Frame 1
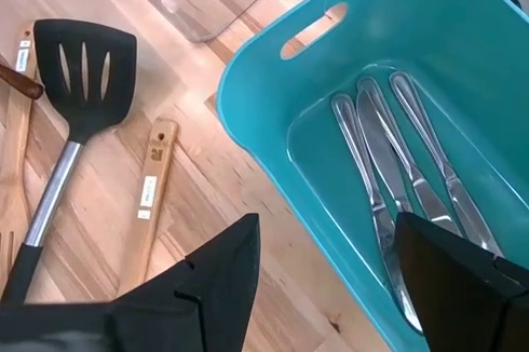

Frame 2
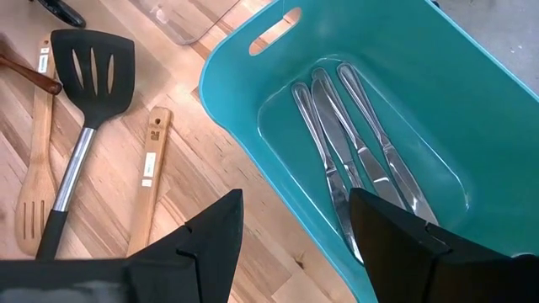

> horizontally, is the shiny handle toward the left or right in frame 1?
left
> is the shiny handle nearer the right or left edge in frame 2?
left
